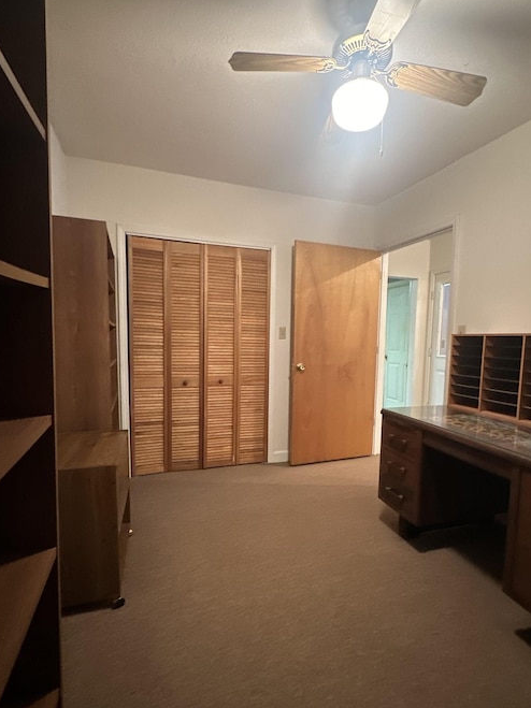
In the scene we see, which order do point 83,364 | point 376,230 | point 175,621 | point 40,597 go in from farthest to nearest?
point 376,230
point 83,364
point 175,621
point 40,597

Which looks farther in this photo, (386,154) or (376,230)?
(376,230)

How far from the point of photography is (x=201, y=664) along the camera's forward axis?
1.25m

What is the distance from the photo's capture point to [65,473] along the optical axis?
1438mm

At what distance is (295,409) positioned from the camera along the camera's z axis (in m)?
3.16

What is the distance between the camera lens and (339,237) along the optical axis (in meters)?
3.49

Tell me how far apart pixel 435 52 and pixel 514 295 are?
1339 millimetres

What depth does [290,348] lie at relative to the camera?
327cm

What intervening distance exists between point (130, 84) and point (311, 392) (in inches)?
93.7

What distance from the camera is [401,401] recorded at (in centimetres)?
489

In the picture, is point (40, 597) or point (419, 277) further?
point (419, 277)

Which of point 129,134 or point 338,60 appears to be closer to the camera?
point 338,60

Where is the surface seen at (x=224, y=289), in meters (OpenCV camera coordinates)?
(-0.34, -0.53, 3.12)

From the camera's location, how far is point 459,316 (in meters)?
2.55

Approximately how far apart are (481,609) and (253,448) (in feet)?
6.90

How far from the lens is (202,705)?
1109 mm

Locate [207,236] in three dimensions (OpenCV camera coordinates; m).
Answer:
(-0.46, -0.95, 3.05)

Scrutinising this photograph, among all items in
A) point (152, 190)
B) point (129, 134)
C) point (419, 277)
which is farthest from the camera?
point (419, 277)

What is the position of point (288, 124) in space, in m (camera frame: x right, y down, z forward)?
(0.14, -1.33, 2.20)

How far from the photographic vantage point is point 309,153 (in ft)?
8.31

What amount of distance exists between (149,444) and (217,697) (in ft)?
6.80

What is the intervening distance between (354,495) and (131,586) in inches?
63.3

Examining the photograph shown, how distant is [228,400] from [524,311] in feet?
7.40
